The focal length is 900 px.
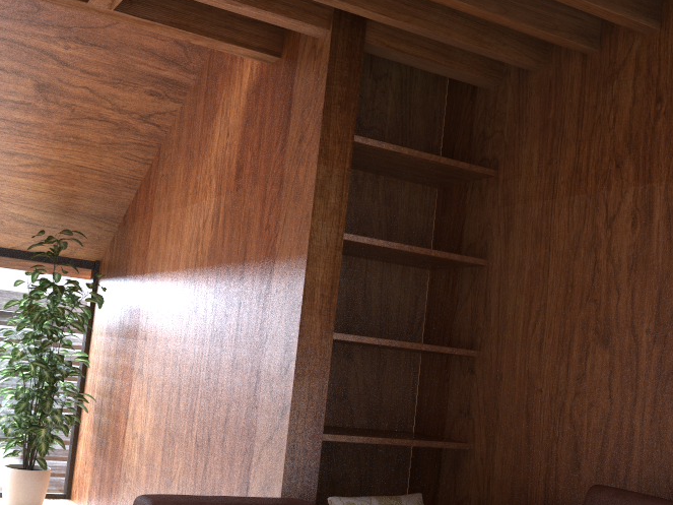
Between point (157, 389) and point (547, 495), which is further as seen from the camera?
point (157, 389)

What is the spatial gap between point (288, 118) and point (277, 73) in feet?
0.91

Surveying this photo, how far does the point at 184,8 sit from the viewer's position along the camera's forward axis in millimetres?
3617

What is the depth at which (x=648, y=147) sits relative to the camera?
309 cm

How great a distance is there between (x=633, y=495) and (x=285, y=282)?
147cm

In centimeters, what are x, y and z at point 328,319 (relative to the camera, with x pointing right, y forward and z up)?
(-3, 335, -25)

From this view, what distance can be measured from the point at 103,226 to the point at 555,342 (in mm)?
3287

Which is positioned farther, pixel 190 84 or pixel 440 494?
pixel 190 84

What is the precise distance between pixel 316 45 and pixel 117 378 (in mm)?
2575

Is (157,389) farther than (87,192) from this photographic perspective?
No

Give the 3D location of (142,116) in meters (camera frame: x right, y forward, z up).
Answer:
(-1.06, 4.92, 0.74)

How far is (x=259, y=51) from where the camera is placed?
3.77m

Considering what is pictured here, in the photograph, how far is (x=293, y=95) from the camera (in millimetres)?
3645

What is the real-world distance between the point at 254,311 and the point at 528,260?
1.11 m

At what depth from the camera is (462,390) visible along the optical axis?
376cm

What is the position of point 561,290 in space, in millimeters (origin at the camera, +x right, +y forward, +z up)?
(833, 3340, -140)

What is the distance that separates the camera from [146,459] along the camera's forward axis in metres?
4.55

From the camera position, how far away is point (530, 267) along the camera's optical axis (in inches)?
138

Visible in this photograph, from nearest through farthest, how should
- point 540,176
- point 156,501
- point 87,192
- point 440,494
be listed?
point 156,501 → point 540,176 → point 440,494 → point 87,192

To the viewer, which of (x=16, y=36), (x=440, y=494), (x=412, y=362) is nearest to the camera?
(x=440, y=494)

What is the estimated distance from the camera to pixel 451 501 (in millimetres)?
3700

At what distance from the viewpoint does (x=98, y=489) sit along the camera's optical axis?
5210 mm

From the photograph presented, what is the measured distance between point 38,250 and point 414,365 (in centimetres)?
288
